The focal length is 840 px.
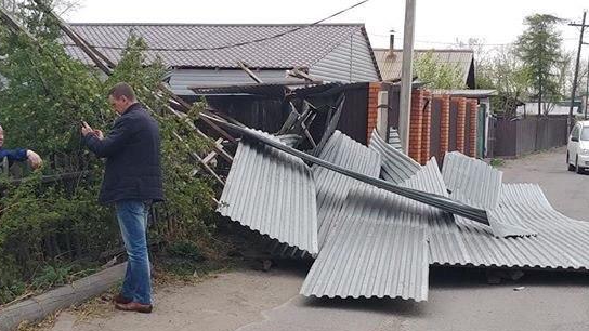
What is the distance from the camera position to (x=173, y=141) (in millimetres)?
8076

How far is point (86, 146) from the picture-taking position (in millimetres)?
7439

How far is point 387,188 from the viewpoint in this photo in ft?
32.0

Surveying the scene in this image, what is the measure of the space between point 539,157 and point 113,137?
36.1m

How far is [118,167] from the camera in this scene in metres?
6.78

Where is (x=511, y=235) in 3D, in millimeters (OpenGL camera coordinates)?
(2422, -780, -9405)

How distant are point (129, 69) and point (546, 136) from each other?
46471mm

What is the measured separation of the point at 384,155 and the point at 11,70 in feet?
19.5

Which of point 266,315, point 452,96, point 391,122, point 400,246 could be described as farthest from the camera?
point 452,96

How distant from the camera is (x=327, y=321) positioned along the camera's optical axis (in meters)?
6.92

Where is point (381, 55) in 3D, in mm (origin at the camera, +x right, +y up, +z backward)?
(5328, 6716, -51720)

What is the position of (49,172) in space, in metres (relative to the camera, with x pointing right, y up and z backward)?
(-2.11, -0.06, -7.24)

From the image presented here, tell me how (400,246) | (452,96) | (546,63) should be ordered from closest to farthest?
(400,246) → (452,96) → (546,63)

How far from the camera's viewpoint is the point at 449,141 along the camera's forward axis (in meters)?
24.1

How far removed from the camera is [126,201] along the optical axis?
6.76 m

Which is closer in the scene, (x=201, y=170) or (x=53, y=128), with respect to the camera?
(x=53, y=128)

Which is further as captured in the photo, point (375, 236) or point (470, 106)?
point (470, 106)

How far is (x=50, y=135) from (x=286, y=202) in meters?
2.87

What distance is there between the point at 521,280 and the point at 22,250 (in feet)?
16.1

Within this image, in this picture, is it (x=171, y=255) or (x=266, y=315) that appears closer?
(x=266, y=315)

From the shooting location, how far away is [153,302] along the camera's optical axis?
7.30 meters

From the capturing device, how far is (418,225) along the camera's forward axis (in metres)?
9.55

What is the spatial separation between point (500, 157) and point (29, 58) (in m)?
33.7
